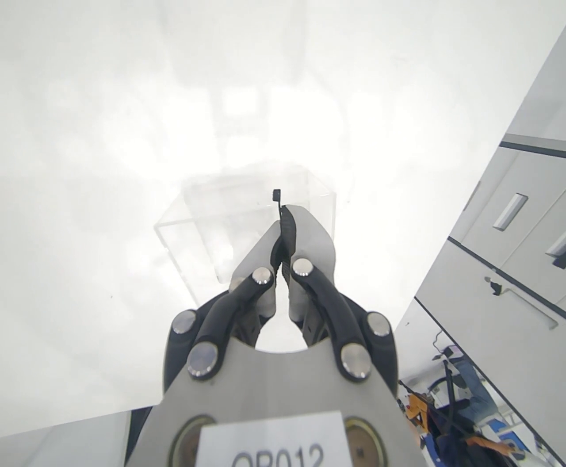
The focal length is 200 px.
> In this picture, how far from the camera is the white tabletop at x=89, y=132? Use inches. A rough figure will do.
4 in
> Find the real distance, not the image one, between the white tabletop at x=89, y=132 and the surface at x=98, y=76. Use inches. A rough figure will do.
1 in
> Compute the depth of the surface at x=372, y=174 in camera coordinates. Use inches. A rough figure will do.
6 in
> I'm trying to figure out if the surface at x=438, y=205 or the surface at x=188, y=182 is closer to the camera. Which?
The surface at x=188, y=182
> For the surface at x=374, y=333 and the surface at x=104, y=59, whose distance to the camera is larger?
The surface at x=104, y=59
> Depth to the surface at x=252, y=283, please. Use inches. A rough figure will do.
3 in
> The surface at x=98, y=76 closer than 2 in to the lens? Write 1 for yes and 0 for no.
0
